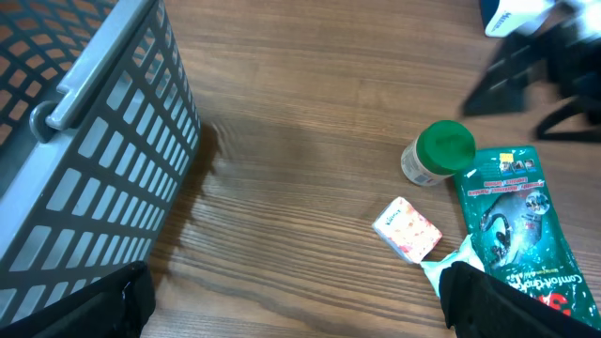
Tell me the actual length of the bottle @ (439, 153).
9.8 centimetres
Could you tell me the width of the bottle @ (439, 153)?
6.5 centimetres
